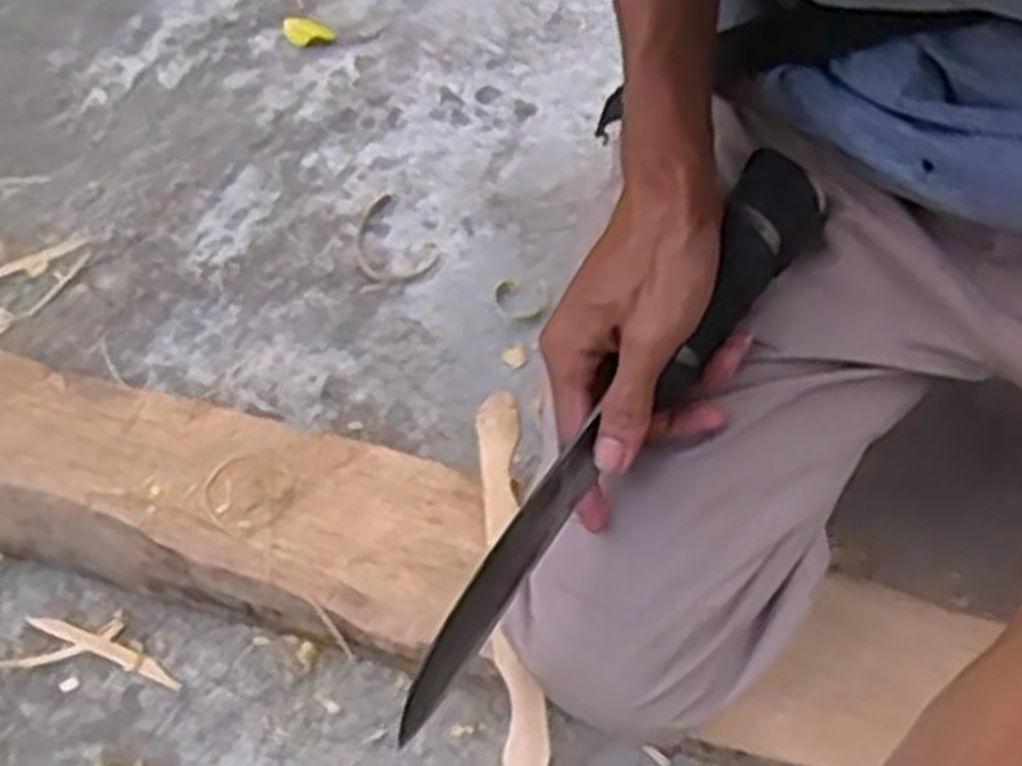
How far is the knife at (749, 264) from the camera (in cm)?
50.7
